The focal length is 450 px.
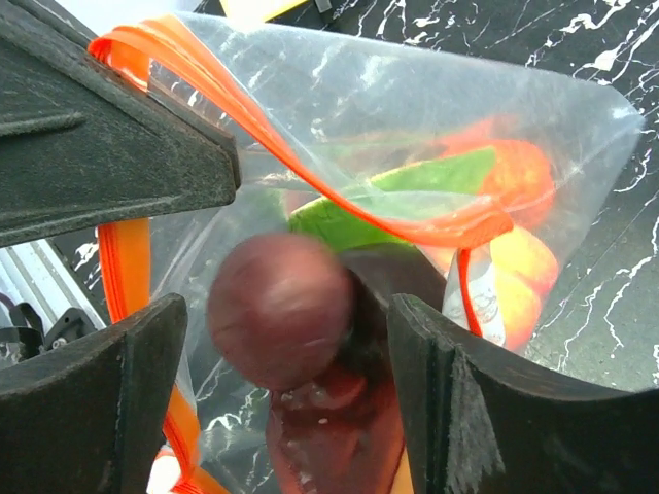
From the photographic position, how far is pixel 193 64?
93 mm

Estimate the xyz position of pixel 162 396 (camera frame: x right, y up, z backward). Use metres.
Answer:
(-0.046, -0.041, -0.119)

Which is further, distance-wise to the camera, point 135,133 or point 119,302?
point 119,302

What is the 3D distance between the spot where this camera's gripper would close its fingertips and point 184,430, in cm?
6.0

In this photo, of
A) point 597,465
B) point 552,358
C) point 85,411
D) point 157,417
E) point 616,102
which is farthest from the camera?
point 616,102

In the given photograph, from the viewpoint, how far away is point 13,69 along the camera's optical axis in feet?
0.28

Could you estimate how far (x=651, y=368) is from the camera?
291mm

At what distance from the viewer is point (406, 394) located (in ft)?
0.41

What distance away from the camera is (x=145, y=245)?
11.5 centimetres

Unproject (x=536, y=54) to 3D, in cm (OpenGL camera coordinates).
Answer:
(17.3, 16.1, -37.9)

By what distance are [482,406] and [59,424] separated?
6.8 cm

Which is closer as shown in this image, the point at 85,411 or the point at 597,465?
the point at 597,465

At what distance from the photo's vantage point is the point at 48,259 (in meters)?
0.49

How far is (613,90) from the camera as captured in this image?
1.143ft

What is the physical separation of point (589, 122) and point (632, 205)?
71 millimetres

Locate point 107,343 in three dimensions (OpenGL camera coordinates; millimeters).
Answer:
(-48, -21, -93)

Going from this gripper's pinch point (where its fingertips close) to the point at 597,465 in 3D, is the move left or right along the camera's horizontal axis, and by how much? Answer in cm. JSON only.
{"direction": "right", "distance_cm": 4.5}

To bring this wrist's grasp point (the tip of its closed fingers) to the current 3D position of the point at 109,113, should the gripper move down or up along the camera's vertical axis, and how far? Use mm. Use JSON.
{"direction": "up", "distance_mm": 47}

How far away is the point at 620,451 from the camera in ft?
0.15

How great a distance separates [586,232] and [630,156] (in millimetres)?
65

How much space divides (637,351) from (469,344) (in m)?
0.27

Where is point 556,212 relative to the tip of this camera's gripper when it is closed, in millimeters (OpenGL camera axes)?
(181, 44, -185)

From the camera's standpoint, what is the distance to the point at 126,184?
99mm

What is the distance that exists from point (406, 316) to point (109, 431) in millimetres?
76

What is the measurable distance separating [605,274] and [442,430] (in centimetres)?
27.9

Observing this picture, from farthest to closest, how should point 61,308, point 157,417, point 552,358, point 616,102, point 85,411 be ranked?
1. point 61,308
2. point 616,102
3. point 552,358
4. point 157,417
5. point 85,411

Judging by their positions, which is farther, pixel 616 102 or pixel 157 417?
pixel 616 102
